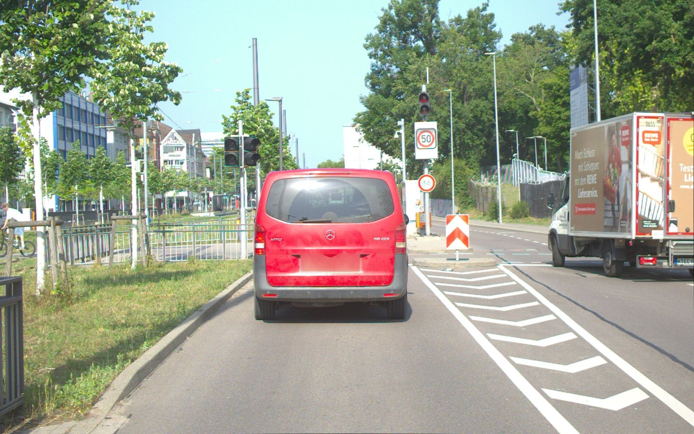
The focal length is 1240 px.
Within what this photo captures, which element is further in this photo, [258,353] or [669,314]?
[669,314]

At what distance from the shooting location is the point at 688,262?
22205mm

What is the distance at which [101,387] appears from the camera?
9.02 meters

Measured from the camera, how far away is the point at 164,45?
2594 centimetres

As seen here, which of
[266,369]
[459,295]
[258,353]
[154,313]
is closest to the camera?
[266,369]

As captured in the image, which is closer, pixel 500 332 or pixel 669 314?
pixel 500 332

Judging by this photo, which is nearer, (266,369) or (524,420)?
(524,420)

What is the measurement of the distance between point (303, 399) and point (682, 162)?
14313 millimetres

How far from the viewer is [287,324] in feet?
48.6

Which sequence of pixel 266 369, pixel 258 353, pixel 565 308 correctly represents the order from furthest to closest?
1. pixel 565 308
2. pixel 258 353
3. pixel 266 369

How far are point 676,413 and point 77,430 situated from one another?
4078 mm

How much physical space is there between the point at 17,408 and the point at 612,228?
1725 centimetres

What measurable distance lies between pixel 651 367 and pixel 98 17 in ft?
30.5

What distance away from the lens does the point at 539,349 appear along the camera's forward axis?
40.3 feet

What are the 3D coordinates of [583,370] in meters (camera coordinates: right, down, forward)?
(2.07, 1.36, 10.73)

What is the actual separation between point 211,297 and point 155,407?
27.5ft

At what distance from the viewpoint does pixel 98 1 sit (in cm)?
1720

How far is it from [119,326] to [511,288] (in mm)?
8493

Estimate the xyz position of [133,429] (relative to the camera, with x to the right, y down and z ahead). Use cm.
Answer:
(-141, 143, 825)

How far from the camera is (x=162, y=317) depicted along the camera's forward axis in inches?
582

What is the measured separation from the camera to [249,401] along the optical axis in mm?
9264

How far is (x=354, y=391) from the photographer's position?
9.74 metres

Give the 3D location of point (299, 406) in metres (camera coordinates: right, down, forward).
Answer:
(-0.34, 1.43, 9.17)
